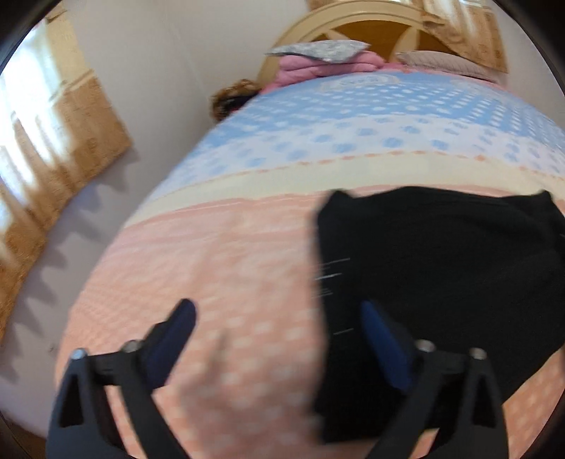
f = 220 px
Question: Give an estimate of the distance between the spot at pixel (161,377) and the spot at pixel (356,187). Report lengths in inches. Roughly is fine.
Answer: 8 in

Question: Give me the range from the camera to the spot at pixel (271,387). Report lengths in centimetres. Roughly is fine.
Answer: 10 cm

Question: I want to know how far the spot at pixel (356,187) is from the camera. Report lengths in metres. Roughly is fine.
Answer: 0.19 m

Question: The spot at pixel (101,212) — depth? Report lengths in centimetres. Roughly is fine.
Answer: 82 cm

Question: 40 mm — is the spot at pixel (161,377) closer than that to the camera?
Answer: nope

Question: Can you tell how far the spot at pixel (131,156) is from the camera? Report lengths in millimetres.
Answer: 959 mm

